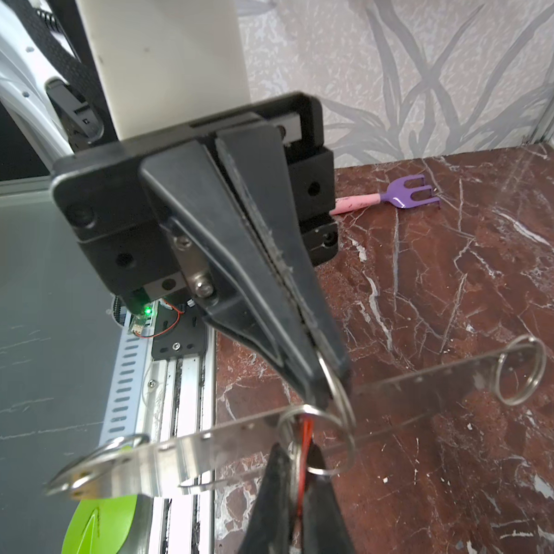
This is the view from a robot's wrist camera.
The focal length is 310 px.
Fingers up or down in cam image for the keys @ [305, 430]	up
